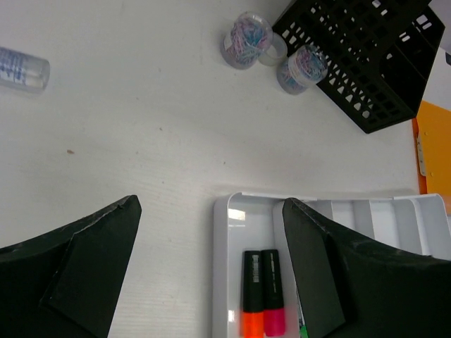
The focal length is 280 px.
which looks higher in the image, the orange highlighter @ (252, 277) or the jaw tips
The jaw tips are higher in the image.

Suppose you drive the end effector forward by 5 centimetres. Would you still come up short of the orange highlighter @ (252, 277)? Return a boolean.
False

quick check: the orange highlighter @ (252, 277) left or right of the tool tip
Right, I think.

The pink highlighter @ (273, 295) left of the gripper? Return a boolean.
False

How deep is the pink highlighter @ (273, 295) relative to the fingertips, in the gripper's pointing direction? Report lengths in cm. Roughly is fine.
About 2 centimetres along the axis.

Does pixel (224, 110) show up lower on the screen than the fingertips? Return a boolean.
False.

